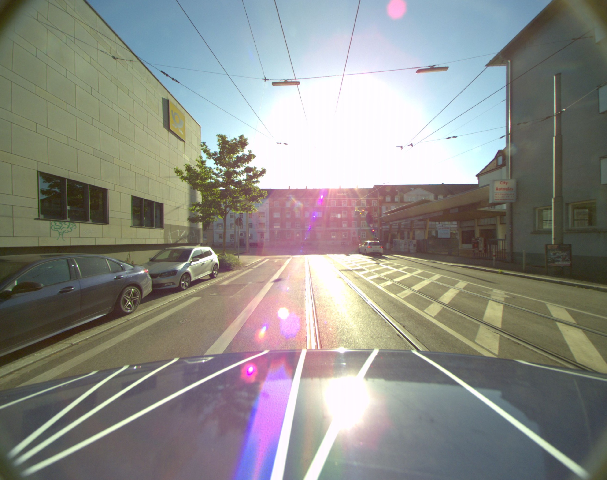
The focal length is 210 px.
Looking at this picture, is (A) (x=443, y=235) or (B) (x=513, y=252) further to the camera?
(A) (x=443, y=235)

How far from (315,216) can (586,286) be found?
6172 centimetres

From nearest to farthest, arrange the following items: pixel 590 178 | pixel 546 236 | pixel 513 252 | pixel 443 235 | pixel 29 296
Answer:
pixel 29 296 < pixel 590 178 < pixel 546 236 < pixel 513 252 < pixel 443 235

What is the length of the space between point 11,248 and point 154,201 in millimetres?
6904

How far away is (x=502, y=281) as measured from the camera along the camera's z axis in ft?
28.2

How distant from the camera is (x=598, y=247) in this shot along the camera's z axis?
29.0 ft

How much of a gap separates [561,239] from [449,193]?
7250 centimetres

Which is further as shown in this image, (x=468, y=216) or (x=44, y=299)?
(x=468, y=216)

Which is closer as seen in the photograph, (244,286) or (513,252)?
(244,286)

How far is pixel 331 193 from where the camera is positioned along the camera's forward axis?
2790 inches

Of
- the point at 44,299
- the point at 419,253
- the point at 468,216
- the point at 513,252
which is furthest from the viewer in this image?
the point at 468,216

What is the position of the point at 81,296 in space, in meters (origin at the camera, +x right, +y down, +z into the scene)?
(-4.06, 0.97, 3.87)

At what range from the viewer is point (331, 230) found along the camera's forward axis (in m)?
67.8

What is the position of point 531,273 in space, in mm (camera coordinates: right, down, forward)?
(10342, 1414, 9737)

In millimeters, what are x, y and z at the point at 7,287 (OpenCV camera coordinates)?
(-4261, 646, 3056)

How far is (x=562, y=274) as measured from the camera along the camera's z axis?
8447 mm

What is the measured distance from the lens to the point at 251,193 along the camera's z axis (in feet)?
41.1

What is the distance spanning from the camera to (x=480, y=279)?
9.05 meters

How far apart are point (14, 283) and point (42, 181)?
23.7ft

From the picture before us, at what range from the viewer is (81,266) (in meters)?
4.12

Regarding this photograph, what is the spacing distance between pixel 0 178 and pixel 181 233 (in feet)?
31.3

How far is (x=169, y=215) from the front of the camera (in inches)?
567

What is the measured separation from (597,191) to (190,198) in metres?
22.9
